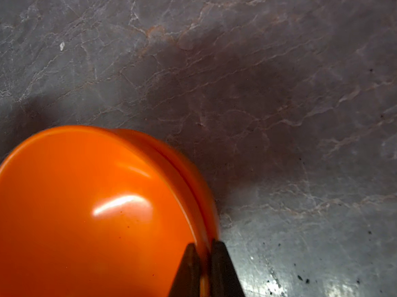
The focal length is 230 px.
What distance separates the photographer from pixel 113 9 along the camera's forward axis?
18.9 centimetres

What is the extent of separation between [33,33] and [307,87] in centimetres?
25.6

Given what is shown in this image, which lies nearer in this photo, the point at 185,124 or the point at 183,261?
the point at 183,261

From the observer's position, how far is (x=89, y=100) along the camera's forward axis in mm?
200

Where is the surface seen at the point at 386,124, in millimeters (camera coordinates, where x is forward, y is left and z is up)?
(131, -110, 13)

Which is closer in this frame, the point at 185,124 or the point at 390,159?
the point at 390,159

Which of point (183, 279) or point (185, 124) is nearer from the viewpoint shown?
point (183, 279)

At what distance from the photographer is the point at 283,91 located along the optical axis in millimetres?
148

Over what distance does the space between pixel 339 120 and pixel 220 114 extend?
7.6 centimetres

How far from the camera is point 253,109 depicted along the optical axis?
15.5 centimetres

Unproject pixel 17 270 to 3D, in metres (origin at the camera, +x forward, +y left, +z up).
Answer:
(0.125, 0.092, -0.057)

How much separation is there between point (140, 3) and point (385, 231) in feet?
0.743

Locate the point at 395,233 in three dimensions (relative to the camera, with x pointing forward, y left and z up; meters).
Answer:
(0.133, -0.113, -0.044)

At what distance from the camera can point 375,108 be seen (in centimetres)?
13.2

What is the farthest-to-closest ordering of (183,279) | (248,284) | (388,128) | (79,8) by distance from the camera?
(79,8) → (248,284) → (388,128) → (183,279)

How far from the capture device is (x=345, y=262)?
5.59 inches

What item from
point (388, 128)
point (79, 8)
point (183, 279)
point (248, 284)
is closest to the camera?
point (183, 279)

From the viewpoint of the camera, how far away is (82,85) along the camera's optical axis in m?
0.202

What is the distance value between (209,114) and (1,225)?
0.424ft

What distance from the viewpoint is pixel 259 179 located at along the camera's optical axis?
0.156 m

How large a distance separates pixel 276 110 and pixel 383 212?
0.267ft

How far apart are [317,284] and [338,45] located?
0.140m

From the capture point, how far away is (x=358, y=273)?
14.0 centimetres
